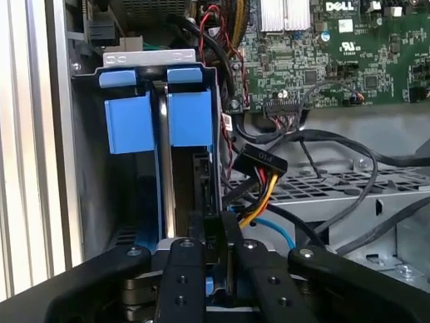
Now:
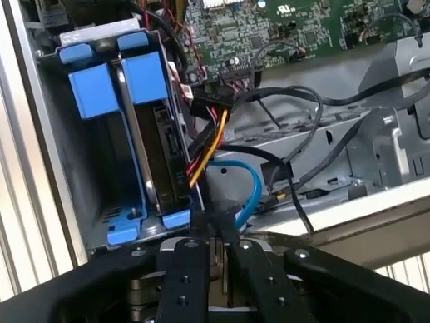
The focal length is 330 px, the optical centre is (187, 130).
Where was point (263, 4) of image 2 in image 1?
[326, 37]
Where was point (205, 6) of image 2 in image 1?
[263, 29]
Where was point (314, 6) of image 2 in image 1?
[382, 48]
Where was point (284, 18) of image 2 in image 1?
[347, 56]
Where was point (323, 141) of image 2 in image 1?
[370, 211]
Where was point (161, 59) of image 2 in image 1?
[213, 101]
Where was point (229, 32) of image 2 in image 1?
[283, 62]
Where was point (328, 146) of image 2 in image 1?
[375, 218]
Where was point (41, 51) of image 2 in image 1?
[78, 63]
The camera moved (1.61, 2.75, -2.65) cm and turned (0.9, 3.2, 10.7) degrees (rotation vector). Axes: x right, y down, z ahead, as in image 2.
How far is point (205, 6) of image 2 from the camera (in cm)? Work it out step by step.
Match in image 1: (263, 29)
Lens distortion: small
Without the rotation = (263, 29) rotated by (-0.9, -3.2, -10.7) degrees = (224, 25)
Disparity in x = 224 − 205 = 19 px
Pixels from centre = 224 − 187 = 37 px
Depth = (focal length × move right − pixels from centre × move ahead) ÷ disparity = (330 × 1.61 − 37 × (-2.65)) ÷ 19 = (531.3 − (-98.05)) ÷ 19 = 629.35 ÷ 19 = 33.1 cm
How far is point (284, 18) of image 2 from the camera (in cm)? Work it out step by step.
Match in image 1: (347, 56)
Lens distortion: small
Without the rotation = (347, 56) rotated by (-0.9, -3.2, -10.7) degrees = (309, 37)
Disparity in x = 309 − 284 = 25 px
Pixels from centre = 309 − 187 = 122 px
Depth = (focal length × move right − pixels from centre × move ahead) ÷ disparity = (330 × 1.61 − 122 × (-2.65)) ÷ 25 = (531.3 − (-323.3)) ÷ 25 = 854.6 ÷ 25 = 34.2 cm
